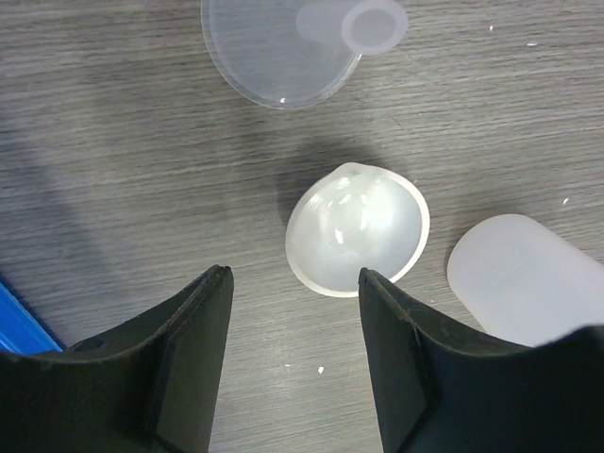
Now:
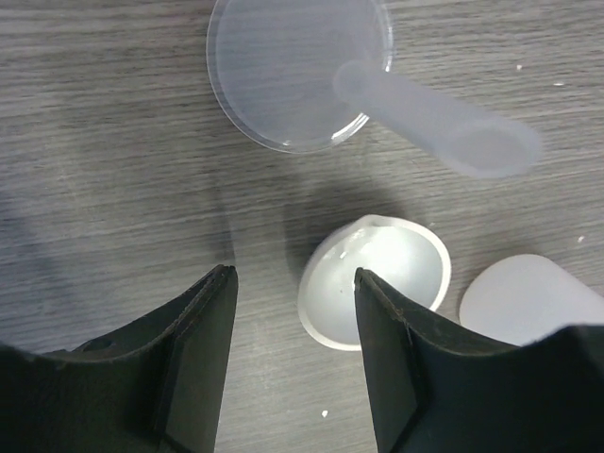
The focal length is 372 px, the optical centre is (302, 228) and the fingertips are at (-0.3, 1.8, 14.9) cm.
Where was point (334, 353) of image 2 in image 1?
[327, 307]
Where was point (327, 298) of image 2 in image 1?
[315, 247]
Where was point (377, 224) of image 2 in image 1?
[357, 172]
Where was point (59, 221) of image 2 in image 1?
[76, 170]
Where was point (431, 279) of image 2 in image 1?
[412, 234]
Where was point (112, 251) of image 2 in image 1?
[122, 199]
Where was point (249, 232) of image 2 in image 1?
[244, 184]
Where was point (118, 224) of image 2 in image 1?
[127, 173]
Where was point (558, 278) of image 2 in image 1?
[545, 240]
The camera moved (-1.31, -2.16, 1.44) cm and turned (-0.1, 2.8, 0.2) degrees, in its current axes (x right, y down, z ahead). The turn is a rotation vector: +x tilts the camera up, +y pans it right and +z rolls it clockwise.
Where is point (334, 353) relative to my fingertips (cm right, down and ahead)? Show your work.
In image 1: (327, 307)
Lens distortion: small
Without the rotation = (327, 307) rotated by (0.1, -2.8, -0.2) degrees = (309, 306)
Disparity in y = 306 - 353 = -47 px
Pixels from centre = 306 - 228 = 78 px
Depth = (focal length * move down - pixels from centre * move ahead) / disparity = (372 * (-2.16) - 78 * 1.44) / (-47) = (-803.52 - 112.32) / (-47) = -915.84 / (-47) = 19.5 cm
Right of the camera = (x - centre x) * depth / focal length = (334 - 302) * 19.5 / 372 = 1.7 cm
Down from the camera = (y - centre y) * depth / focal length = (353 - 228) * 19.5 / 372 = 6.6 cm
Offset = (right, down, depth) - fingertips = (1.7, 6.6, 19.5) - (-0.3, 1.8, 14.9) = (2.0, 4.8, 4.6) cm
Between the fingers? no
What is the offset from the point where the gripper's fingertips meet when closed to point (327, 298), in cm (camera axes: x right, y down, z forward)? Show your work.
In image 1: (315, 247)
Lens distortion: small
Without the rotation = (315, 247) rotated by (0.1, -2.8, -0.2) degrees = (297, 246)
Disparity in y = 246 - 298 = -52 px
Pixels from centre = 246 - 228 = 18 px
Depth = (focal length * move down - pixels from centre * move ahead) / disparity = (372 * (-2.16) - 18 * 1.44) / (-52) = (-803.52 - 25.92) / (-52) = -829.44 / (-52) = 16.0 cm
Right of the camera = (x - centre x) * depth / focal length = (327 - 302) * 16.0 / 372 = 1.1 cm
Down from the camera = (y - centre y) * depth / focal length = (298 - 228) * 16.0 / 372 = 3.0 cm
Offset = (right, down, depth) - fingertips = (1.1, 3.0, 16.0) - (-0.3, 1.8, 14.9) = (1.4, 1.2, 1.1) cm
Between the fingers? maybe
